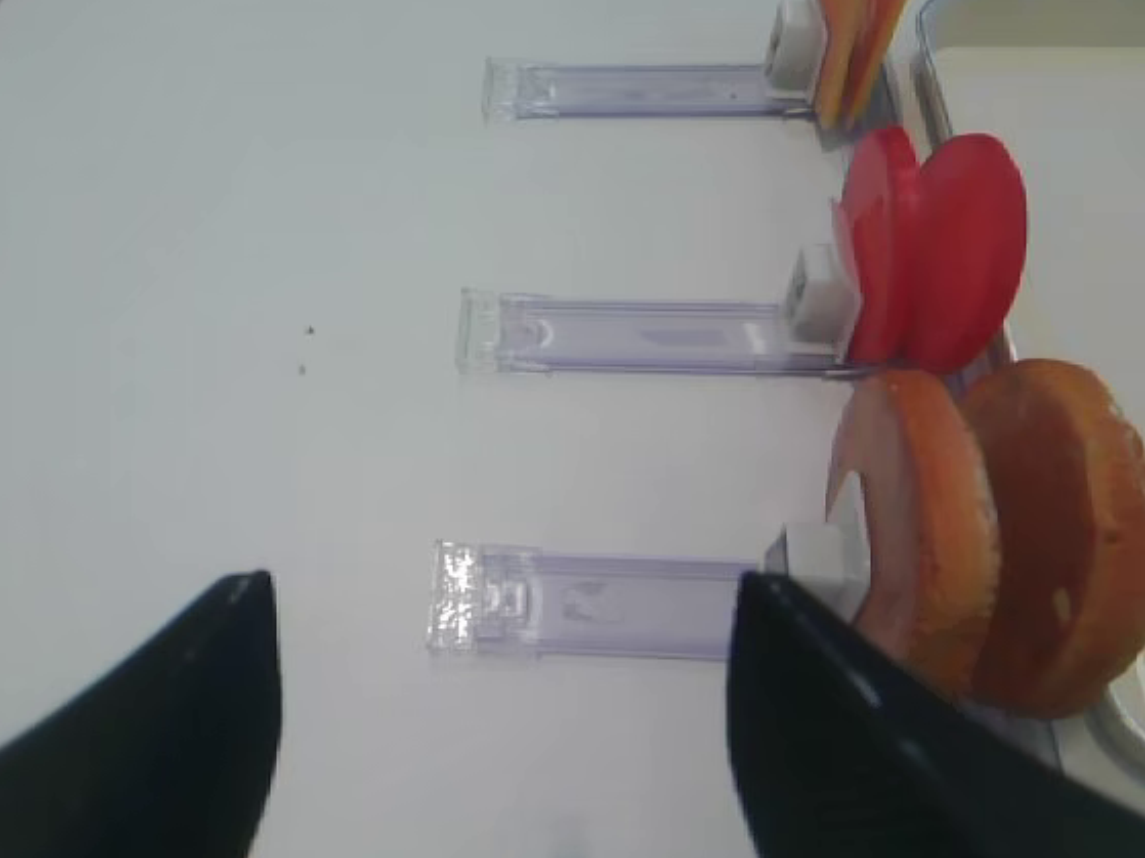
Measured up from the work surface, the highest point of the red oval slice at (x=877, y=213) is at 0.080m.
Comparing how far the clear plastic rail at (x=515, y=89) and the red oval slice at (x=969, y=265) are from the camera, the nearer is the red oval slice.
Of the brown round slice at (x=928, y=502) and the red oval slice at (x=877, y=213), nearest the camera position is the brown round slice.
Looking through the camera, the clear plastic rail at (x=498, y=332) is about 0.405m away.
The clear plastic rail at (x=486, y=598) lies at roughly 0.338m from the camera.
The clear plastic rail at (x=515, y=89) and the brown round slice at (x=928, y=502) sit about 0.320m from each other.
